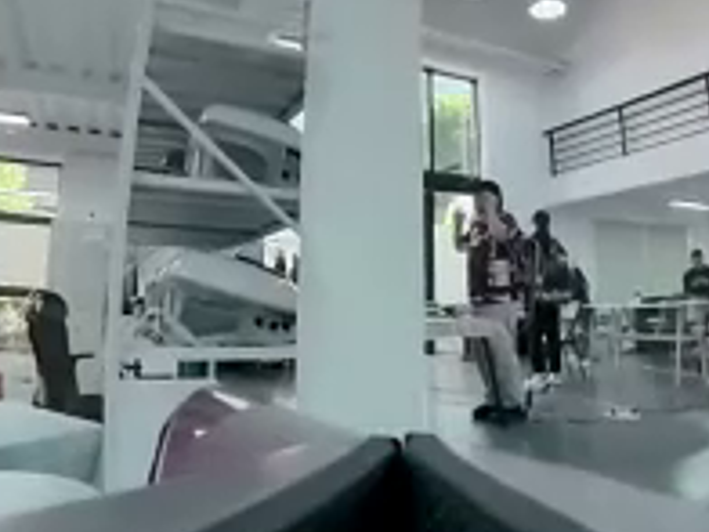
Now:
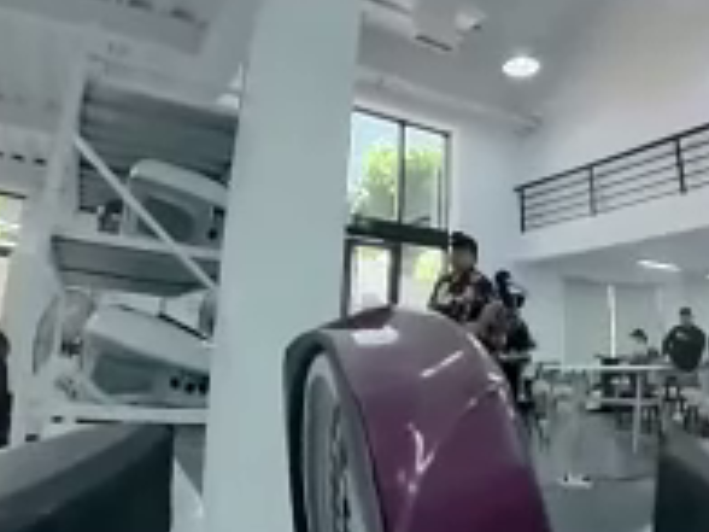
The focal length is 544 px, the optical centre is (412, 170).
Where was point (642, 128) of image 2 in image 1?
[671, 67]
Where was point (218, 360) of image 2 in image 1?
[302, 298]
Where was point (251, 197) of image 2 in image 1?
[325, 136]
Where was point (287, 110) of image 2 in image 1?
[355, 48]
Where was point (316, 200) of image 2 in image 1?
[391, 136]
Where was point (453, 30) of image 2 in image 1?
out of view
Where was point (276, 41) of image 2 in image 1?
out of view
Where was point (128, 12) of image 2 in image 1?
out of view
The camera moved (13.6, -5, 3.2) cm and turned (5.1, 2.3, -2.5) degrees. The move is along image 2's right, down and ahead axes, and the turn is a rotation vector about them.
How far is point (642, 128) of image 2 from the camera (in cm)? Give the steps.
Match in image 1: (671, 67)
Lens distortion: too large to triangulate
Depth by eye ~ 723.9 cm
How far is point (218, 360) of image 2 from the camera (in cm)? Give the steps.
Match in image 1: (302, 298)
Lens distortion: too large to triangulate
Depth by eye ~ 122.8 cm
